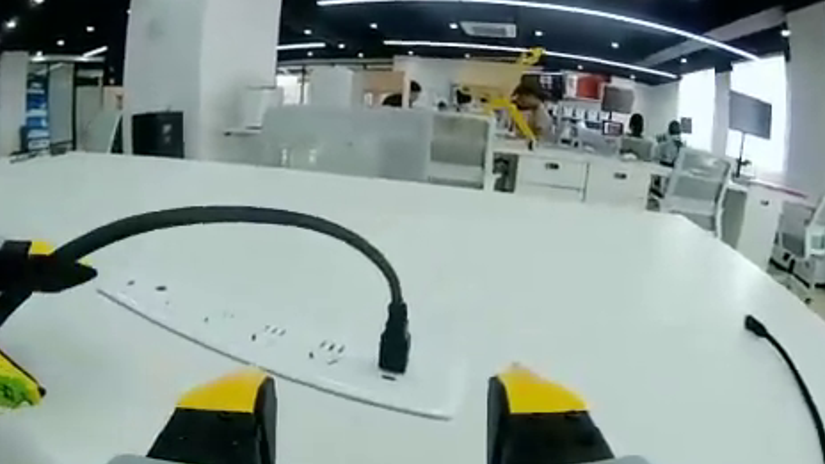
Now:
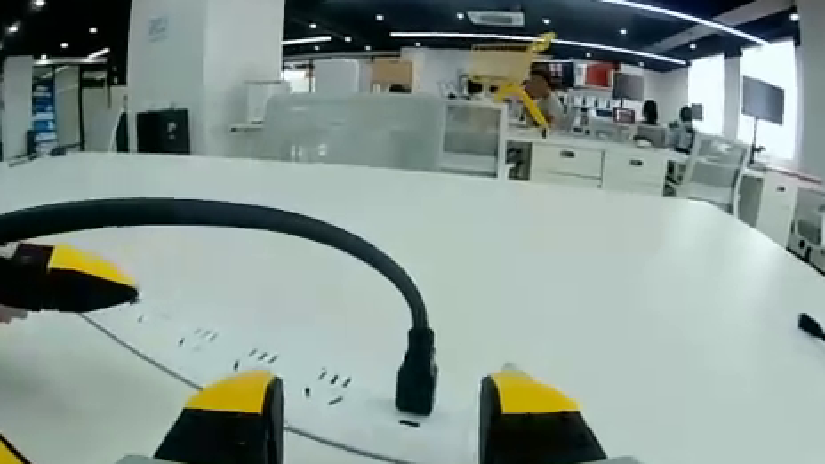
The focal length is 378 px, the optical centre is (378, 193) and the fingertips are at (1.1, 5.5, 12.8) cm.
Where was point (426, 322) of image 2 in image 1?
[401, 298]
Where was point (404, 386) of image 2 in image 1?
[385, 349]
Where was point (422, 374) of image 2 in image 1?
[398, 339]
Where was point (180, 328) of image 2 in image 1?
[199, 308]
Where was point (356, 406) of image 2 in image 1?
[347, 366]
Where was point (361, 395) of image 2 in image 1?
[352, 357]
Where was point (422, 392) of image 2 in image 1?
[399, 353]
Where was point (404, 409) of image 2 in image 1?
[384, 367]
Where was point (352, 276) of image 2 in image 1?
[339, 258]
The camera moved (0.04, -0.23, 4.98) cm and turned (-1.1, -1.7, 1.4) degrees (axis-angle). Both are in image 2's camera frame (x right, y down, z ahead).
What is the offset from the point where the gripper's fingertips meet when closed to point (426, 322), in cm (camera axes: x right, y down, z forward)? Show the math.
In image 1: (401, 298)
Lens distortion: too large to triangulate
Depth: about 14.1 cm
Right of the camera: about 1.9 cm
Down from the camera: about 5.0 cm
Offset = (right, down, depth) - fingertips = (1.9, 5.0, 14.1) - (1.1, 5.5, 12.8) = (0.8, -0.5, 1.3) cm
Between the fingers? maybe
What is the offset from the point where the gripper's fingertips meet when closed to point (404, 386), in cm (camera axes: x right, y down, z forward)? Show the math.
In image 1: (385, 349)
Lens distortion: too large to triangulate
Depth: about 14.4 cm
Right of the camera: about 1.1 cm
Down from the camera: about 8.1 cm
Offset = (right, down, depth) - fingertips = (1.1, 8.1, 14.4) - (1.1, 5.5, 12.8) = (0.0, 2.6, 1.6) cm
Between the fingers? no
